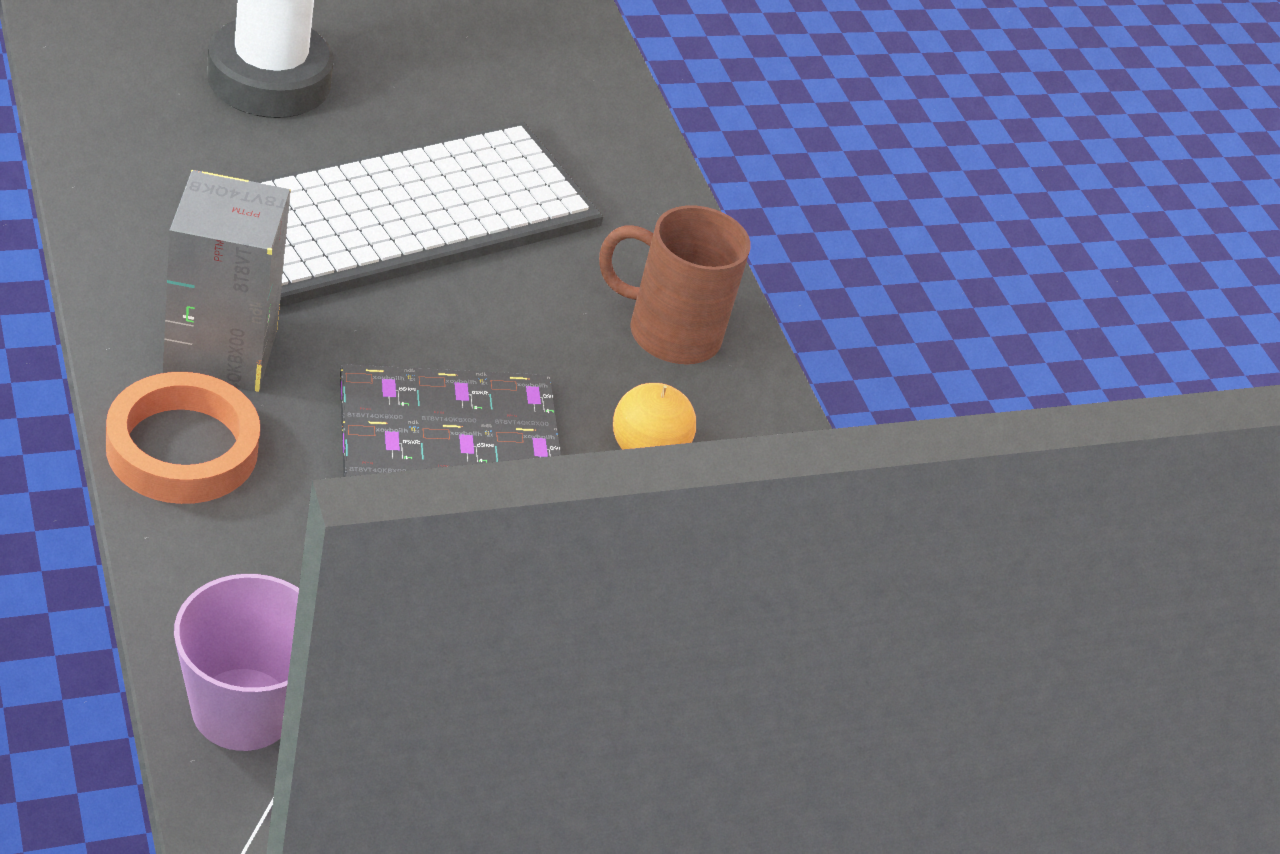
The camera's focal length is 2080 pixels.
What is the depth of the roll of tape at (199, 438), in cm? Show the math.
Real span ~ 10.1 cm
Edges: (106, 438), (258, 438)
Span in the image = 258 - 106 = 152 px
Distance from the camera = focal length * real span / span in the image = 2080 * 10.1 / 152 = 138.2 cm
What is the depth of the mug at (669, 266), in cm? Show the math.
Real span ~ 11.4 cm
Edges: (645, 349), (688, 206)
Span in the image = sqrt((688 - 645)**2 + (349 - 206)**2) = 149 px
Distance from the camera = focal length * real span / span in the image = 2080 * 11.4 / 149 = 159.1 cm
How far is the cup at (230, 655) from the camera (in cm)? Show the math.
Real span ~ 10.4 cm
Edges: (219, 745), (240, 574)
Span in the image = sqrt((240 - 219)**2 + (745 - 574)**2) = 172 px
Distance from the camera = focal length * real span / span in the image = 2080 * 10.4 / 172 = 125.8 cm
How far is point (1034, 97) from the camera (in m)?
3.292
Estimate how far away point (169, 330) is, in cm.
145.3
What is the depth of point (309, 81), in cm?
170.2
